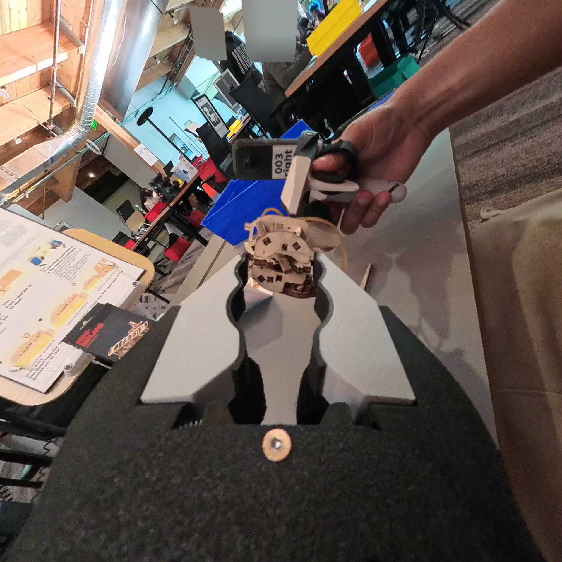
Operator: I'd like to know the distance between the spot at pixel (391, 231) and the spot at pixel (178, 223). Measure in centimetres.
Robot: 308.2 centimetres.
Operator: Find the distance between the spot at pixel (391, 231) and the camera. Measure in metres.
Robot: 0.284 metres.
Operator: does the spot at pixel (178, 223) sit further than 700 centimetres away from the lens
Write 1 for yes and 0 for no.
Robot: 0
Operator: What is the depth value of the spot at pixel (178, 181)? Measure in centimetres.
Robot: 289.2 centimetres.
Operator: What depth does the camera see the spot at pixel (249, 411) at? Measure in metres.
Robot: 0.247 metres.
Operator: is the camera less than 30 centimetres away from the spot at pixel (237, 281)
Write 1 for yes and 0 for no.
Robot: 1
